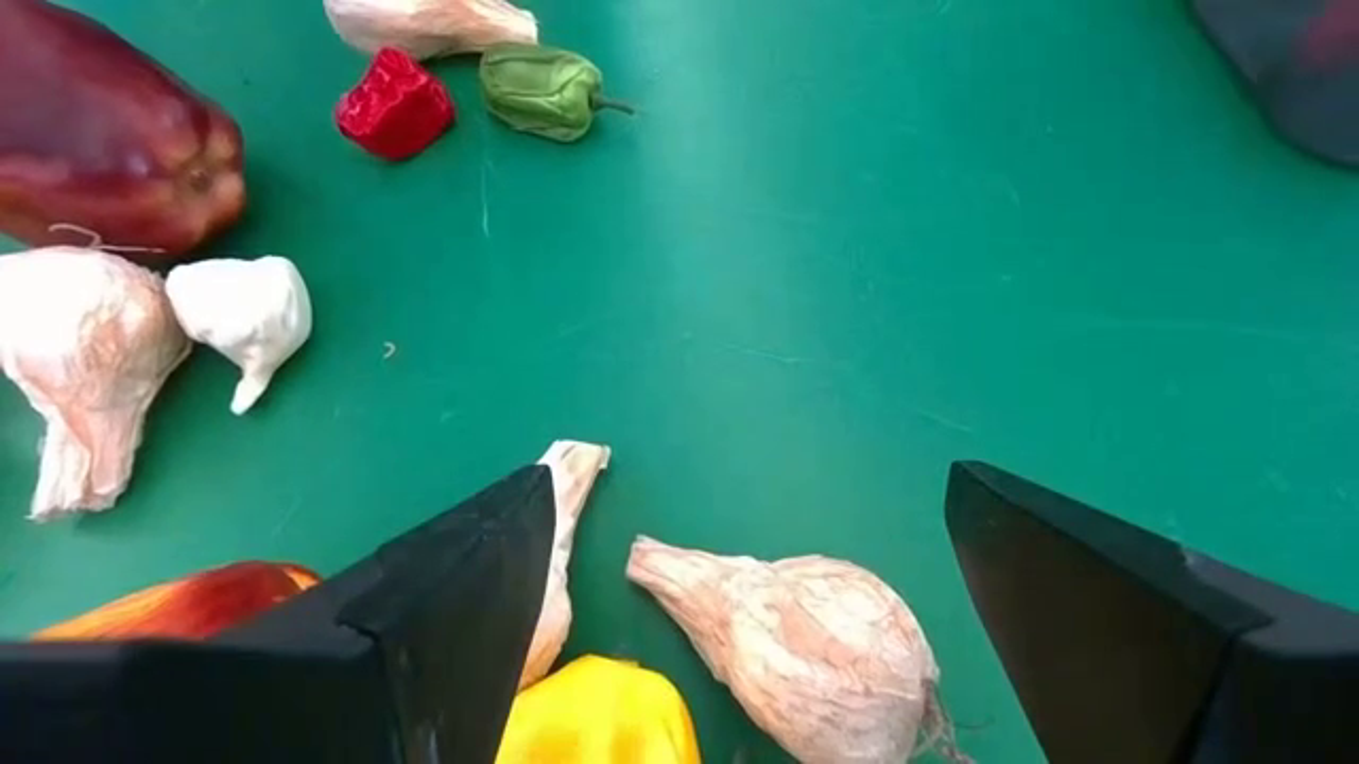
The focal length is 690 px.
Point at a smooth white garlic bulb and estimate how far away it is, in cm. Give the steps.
Pixel: (238, 298)
Endpoints: (204, 343), (304, 283)
Apparent span = √((304 - 204)² + (343 - 283)²) = 117 px
Real span ≈ 3.0 cm
Distance = focal length · real span / apparent span = 690 · 3.0 / 117 = 17.7 cm
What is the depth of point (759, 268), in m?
0.210
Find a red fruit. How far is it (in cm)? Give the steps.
Pixel: (393, 115)
Endpoints: (367, 150), (427, 72)
Apparent span = √((427 - 367)² + (150 - 72)²) = 98 px
Real span ≈ 3.1 cm
Distance = focal length · real span / apparent span = 690 · 3.1 / 98 = 21.8 cm
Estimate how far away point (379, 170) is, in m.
0.228
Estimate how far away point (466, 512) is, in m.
0.086
